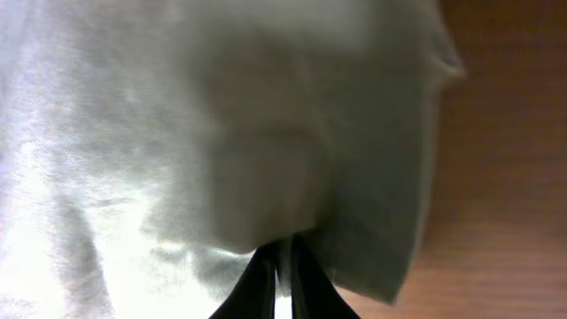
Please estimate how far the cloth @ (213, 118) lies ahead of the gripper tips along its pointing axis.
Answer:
Approximately 6 mm.
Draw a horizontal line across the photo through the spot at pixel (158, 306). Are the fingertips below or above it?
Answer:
Above.
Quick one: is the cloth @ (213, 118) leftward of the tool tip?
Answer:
yes
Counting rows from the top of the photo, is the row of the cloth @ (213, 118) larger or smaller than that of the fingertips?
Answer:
Smaller.
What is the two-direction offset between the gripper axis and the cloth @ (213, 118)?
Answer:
Left 19 mm; up 48 mm.
